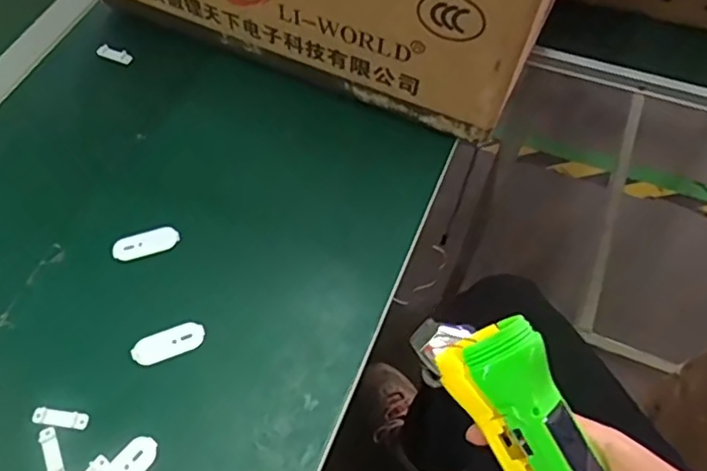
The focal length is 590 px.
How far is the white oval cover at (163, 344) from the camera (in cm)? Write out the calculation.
Opposite edges: (131, 358), (205, 331)
Real size ≈ 5.5 cm
Size in pixels = sqrt((205 - 131)^2 + (358 - 331)^2) = 79 px
Distance from the camera = focal length * real size / size in pixels = 590 * 5.5 / 79 = 41.1 cm
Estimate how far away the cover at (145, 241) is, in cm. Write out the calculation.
Opposite edges: (111, 254), (180, 234)
Real size ≈ 5.5 cm
Size in pixels = sqrt((180 - 111)^2 + (254 - 234)^2) = 72 px
Distance from the camera = focal length * real size / size in pixels = 590 * 5.5 / 72 = 45.1 cm
